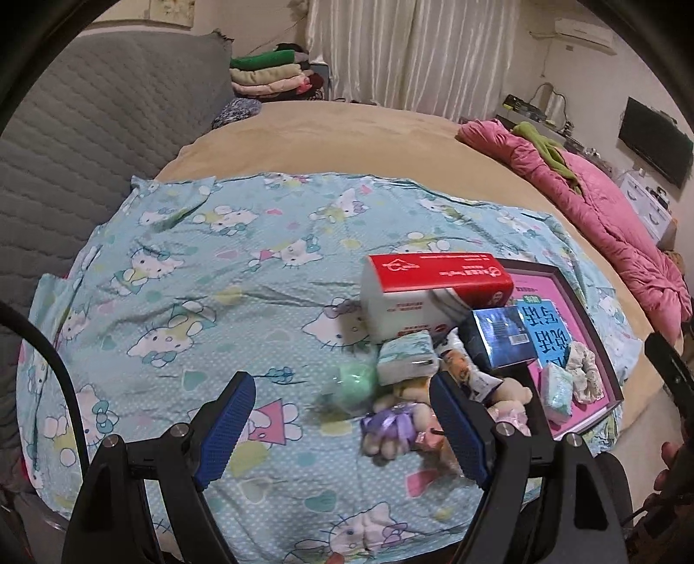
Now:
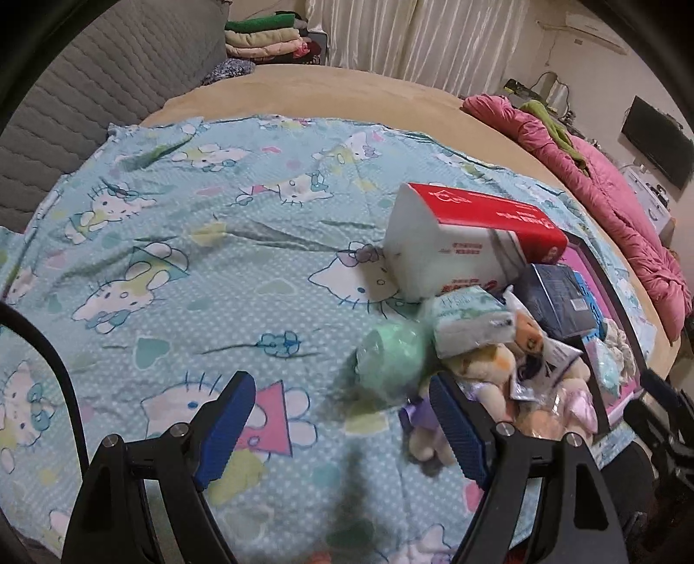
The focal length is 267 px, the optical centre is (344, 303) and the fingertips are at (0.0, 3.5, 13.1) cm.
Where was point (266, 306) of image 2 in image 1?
[271, 350]
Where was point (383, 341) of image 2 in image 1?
[341, 375]
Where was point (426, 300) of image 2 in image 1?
[385, 342]
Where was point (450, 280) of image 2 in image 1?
[403, 327]
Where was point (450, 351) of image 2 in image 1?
[388, 382]
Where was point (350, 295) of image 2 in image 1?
[330, 340]
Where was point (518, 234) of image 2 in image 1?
[457, 289]
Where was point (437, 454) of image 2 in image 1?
[381, 450]
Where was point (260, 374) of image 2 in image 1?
[267, 395]
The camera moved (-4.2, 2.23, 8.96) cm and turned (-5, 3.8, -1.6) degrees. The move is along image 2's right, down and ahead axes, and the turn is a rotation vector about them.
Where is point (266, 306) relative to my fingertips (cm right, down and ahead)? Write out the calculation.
In image 1: (271, 350)
Lens distortion: too large to triangulate
Depth ≈ 19.3 cm
Right of the camera ≈ -5.8 cm
Down from the camera ≈ 0.2 cm
From the fingertips = (right, down, depth) - fingertips = (-5.8, 0.2, 19.3) - (0.0, 3.5, 13.1) = (-5.8, -3.3, 6.2) cm
Would the fingertips close on that exact spot? no
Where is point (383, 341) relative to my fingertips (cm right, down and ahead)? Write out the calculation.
In image 1: (341, 375)
Lens distortion: small
Without the rotation = (341, 375) rotated by (5, -3.8, 1.6) degrees = (322, 350)
Disparity in x = 322 - 383 = -61 px
Pixels from centre = 322 - 344 = -22 px
Depth = (focal length × move right - pixels from centre × move ahead) / disparity = (267 × (-4.2) - (-22) × 8.96) / (-61) = (-1121.4 - (-197.12)) / (-61) = -924.28 / (-61) = 15.2 cm
Right of the camera = (x - centre x) × depth / focal length = (383 - 344) × 15.2 / 267 = 2.2 cm
Down from the camera = (y - centre y) × depth / focal length = (341 - 303) × 15.2 / 267 = 2.2 cm
From the fingertips = (right, down, depth) - fingertips = (2.2, 2.2, 15.2) - (0.0, 3.5, 13.1) = (2.2, -1.3, 2.1) cm
Would the fingertips close on that exact spot? no
